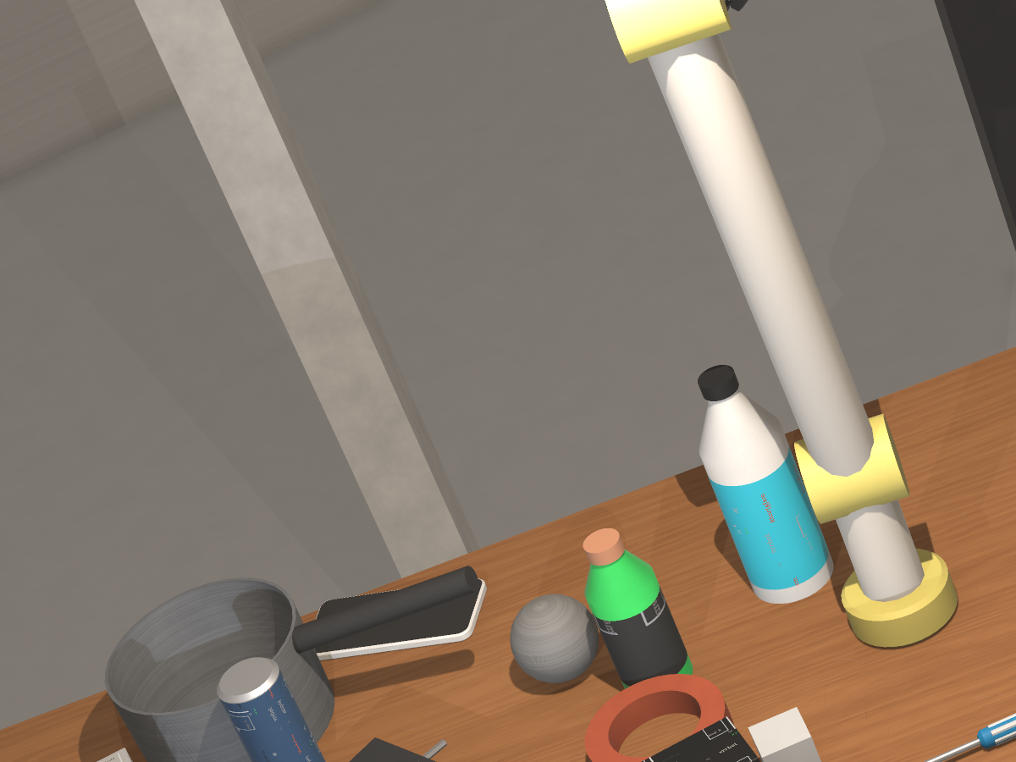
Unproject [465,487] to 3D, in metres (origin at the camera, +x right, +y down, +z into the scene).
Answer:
(-0.058, 0.145, 4.904)

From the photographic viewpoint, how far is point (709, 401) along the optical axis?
2.818 m

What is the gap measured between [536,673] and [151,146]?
3311mm

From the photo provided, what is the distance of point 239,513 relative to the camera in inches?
198.74

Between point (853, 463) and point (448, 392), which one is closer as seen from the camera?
point (853, 463)

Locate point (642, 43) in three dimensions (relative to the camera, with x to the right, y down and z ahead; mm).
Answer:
(89, -224, 2383)

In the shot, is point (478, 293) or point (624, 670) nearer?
point (624, 670)

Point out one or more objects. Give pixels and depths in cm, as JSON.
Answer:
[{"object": "bottle", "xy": [632, 612], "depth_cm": 280.2}]

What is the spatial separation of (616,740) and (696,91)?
615 millimetres

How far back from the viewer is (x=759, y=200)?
251.1cm

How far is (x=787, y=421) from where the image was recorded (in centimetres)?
476.6

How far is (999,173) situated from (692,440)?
54.3 centimetres

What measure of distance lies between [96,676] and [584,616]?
2063 mm

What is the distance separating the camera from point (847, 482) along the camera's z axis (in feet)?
8.931

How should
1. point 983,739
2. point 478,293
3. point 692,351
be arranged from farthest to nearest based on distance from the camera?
point 478,293, point 692,351, point 983,739

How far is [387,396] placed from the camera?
413.6 cm

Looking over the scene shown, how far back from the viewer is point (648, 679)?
2.836 meters

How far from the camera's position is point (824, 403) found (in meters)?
2.661
